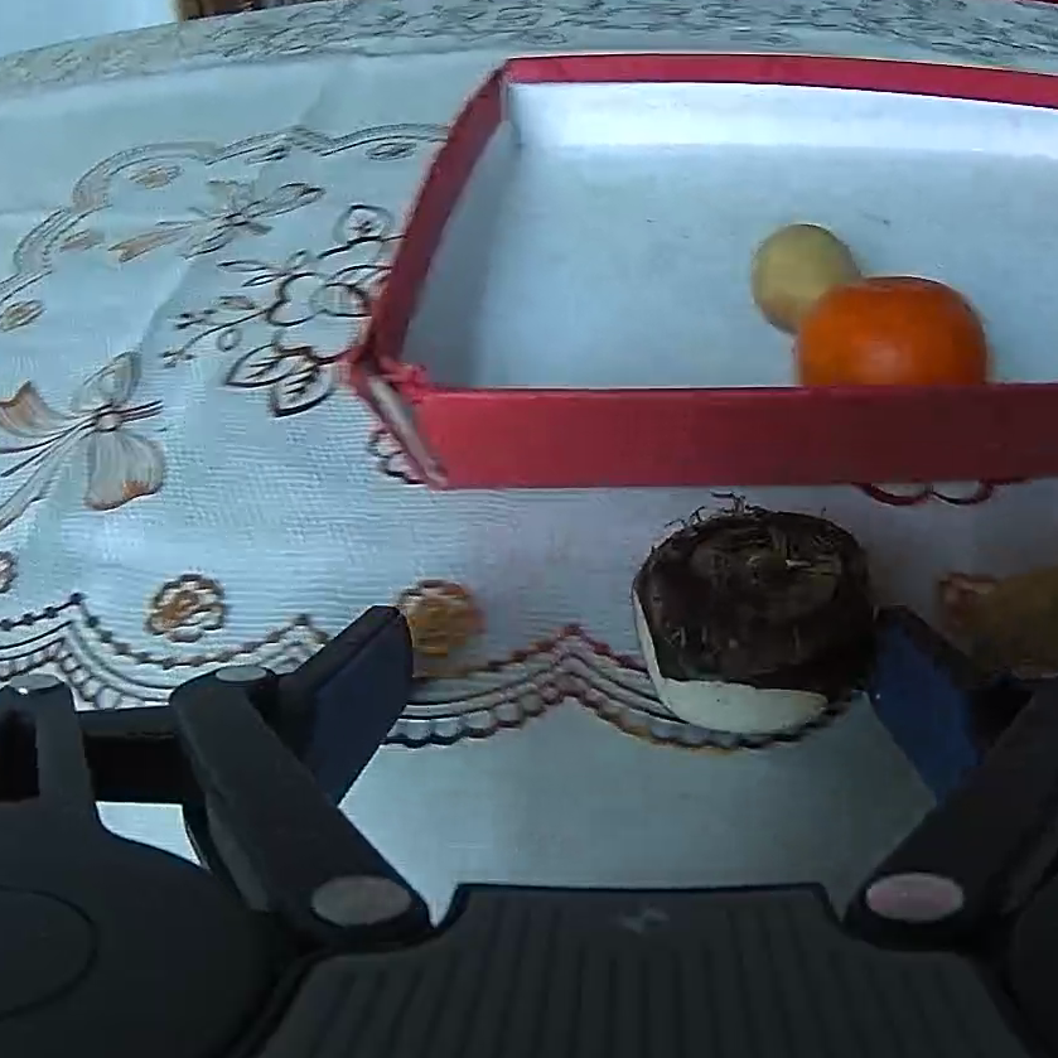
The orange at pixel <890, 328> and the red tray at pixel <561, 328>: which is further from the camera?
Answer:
red tray
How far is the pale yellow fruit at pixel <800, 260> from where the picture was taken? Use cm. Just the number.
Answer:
23.7
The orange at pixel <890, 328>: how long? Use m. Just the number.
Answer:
0.041
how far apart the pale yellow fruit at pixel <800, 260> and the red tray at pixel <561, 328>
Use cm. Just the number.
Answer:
6.5
